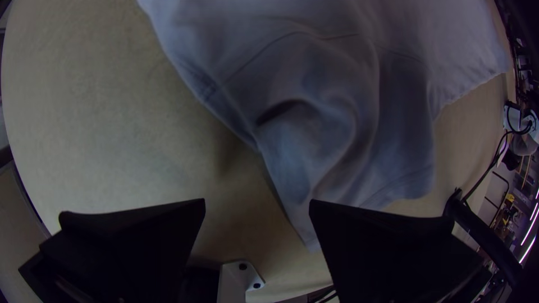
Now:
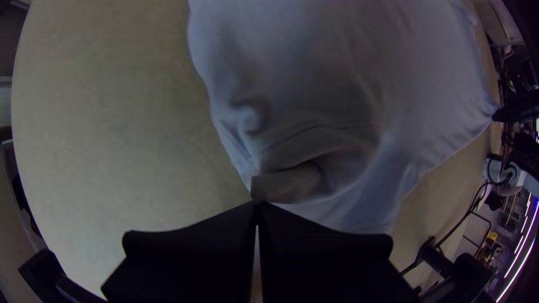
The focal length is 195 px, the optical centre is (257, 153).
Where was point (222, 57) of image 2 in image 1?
out of view
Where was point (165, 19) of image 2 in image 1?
out of view
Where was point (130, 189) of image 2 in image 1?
[103, 156]
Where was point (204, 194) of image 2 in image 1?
[173, 144]
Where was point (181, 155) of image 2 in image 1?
[143, 104]
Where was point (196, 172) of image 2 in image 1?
[161, 120]
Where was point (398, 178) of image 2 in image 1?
[416, 109]
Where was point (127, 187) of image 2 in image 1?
[100, 155]
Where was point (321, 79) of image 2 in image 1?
out of view
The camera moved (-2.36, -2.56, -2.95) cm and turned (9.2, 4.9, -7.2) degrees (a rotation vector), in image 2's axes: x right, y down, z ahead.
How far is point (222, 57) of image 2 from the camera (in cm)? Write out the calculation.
Match in image 1: out of view, so can't triangulate
Depth: about 12.1 cm
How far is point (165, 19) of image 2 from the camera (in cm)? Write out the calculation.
Match in image 1: out of view, so can't triangulate
Depth: about 11.3 cm
